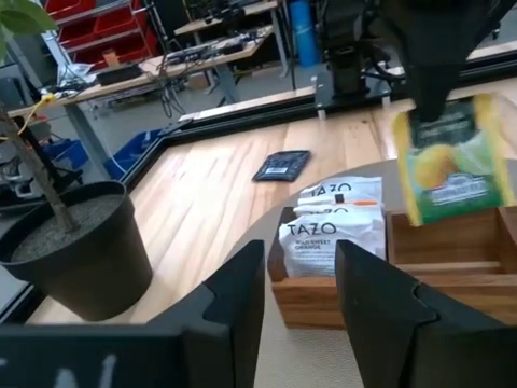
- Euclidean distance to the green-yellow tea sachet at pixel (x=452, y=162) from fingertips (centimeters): 16.6
